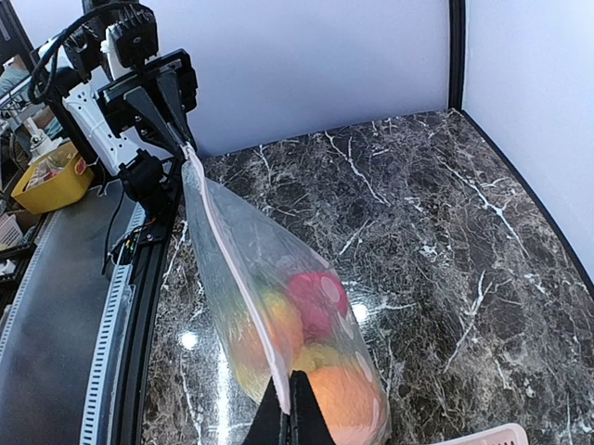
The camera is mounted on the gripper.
Work out how far the point at (x=366, y=139) is from the camera's viewpoint. Give it in m. A rough figure will do. -> 0.69
Work out how far the point at (x=354, y=207) is from the camera's viewpoint. Give it in m. A rough figure will do. -> 0.56
Work out how far the point at (x=273, y=212) is from the camera's viewpoint. Give it in m. A rough figure will do. -> 0.60
Work out how far the point at (x=468, y=98) is from the camera's viewpoint. Give it in m. A rough figure will do. -> 0.68
Work out how far the point at (x=380, y=155) is from the camera's viewpoint. Give it in m. A rough figure will do. -> 0.64
